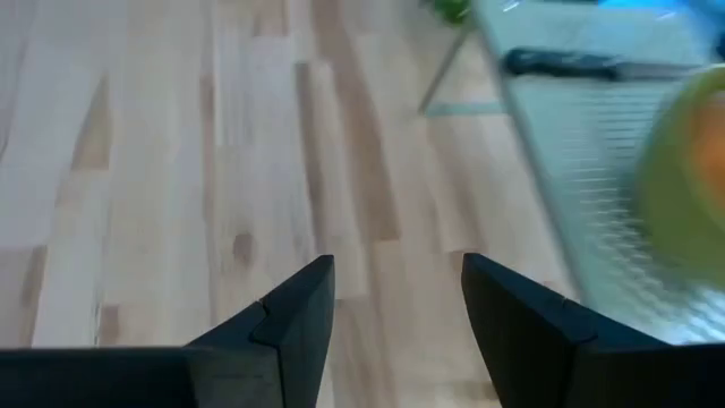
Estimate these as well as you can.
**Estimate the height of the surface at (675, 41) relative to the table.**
It's 152 millimeters up.

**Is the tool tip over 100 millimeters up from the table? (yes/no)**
yes

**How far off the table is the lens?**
It's 340 millimeters up.

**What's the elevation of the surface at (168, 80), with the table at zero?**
Its height is 0 millimeters.

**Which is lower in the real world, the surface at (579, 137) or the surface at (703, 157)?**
It's the surface at (579, 137).

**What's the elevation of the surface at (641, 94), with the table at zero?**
Its height is 151 millimeters.

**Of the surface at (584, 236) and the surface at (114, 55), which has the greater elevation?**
The surface at (584, 236) is higher.

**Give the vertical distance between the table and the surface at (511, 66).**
It's 158 millimeters up.

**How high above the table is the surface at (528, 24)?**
Its height is 152 millimeters.

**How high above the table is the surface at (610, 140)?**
Its height is 151 millimeters.

